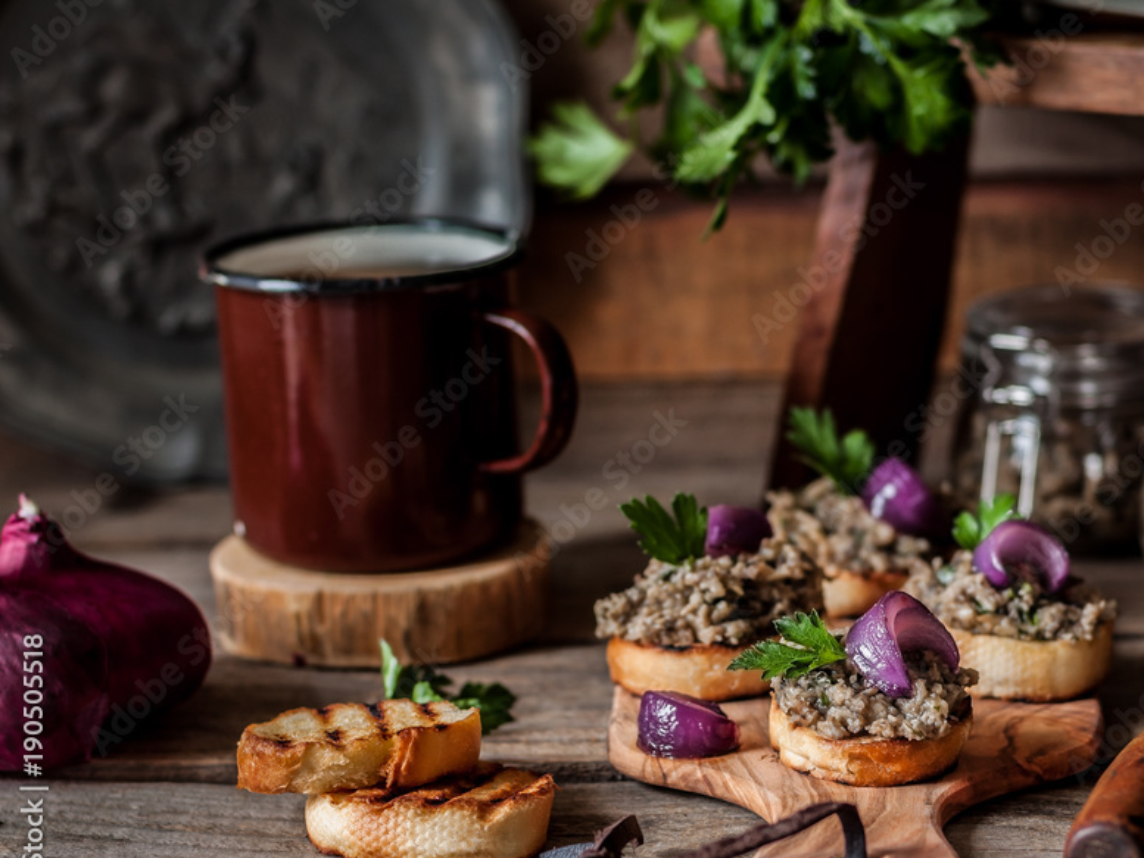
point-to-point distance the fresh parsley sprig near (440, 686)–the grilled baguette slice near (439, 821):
10.7 cm
